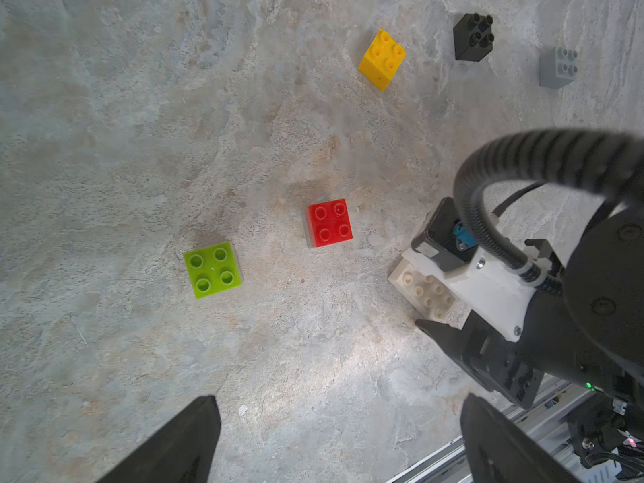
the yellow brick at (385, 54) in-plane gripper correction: Right by 4 centimetres; up by 13 centimetres
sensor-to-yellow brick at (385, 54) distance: 24 centimetres
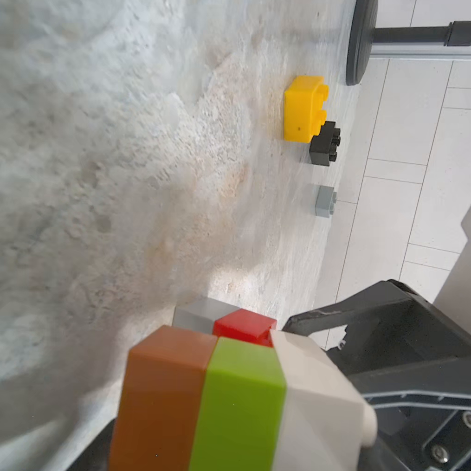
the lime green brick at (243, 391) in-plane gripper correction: Right by 0 centimetres; up by 3 centimetres
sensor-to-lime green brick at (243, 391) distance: 7 centimetres
